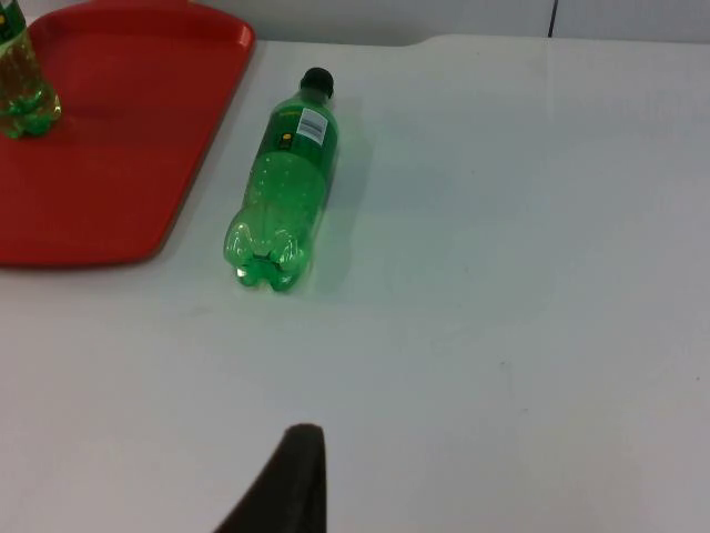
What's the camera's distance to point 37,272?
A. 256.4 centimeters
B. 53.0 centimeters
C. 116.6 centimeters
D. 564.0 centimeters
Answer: B
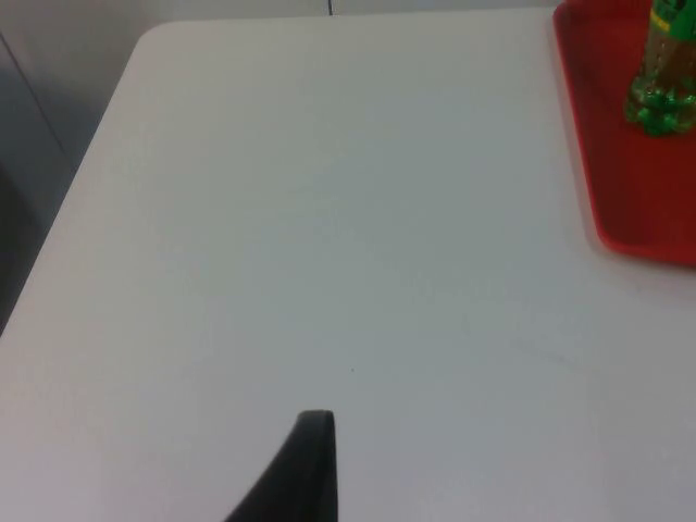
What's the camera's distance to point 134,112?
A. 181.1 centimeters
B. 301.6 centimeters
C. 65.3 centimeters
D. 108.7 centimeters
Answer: C
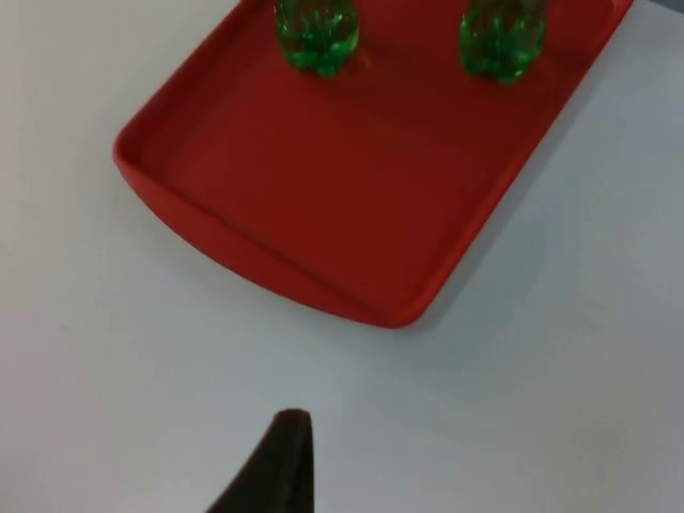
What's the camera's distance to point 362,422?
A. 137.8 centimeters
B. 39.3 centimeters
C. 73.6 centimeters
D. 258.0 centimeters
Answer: B
